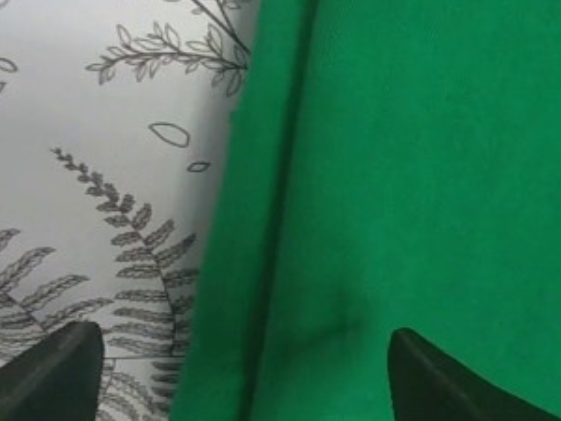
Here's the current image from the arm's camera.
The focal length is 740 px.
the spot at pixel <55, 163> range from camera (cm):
14
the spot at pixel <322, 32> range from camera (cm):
13
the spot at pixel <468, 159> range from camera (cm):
15
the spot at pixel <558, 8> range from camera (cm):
14
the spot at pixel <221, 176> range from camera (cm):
15
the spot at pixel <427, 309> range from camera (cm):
17
